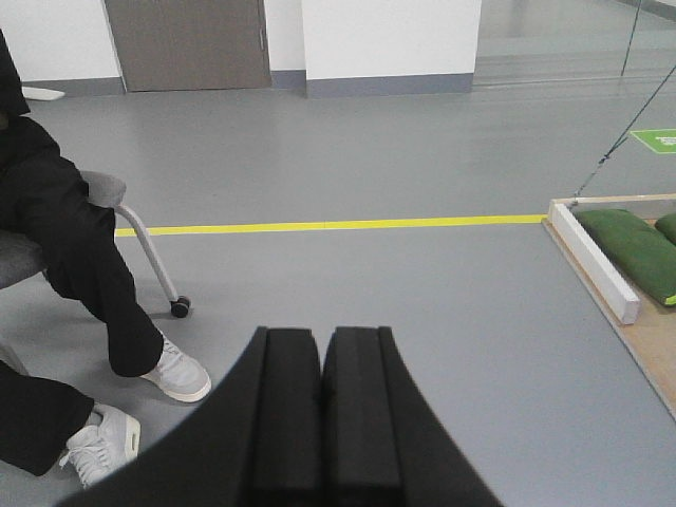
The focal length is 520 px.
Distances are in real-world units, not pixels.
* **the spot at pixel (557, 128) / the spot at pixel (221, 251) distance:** 1.73 m
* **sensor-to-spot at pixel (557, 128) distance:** 2.51 m
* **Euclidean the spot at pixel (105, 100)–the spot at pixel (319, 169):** 1.71 m
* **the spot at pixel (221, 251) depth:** 1.75 m
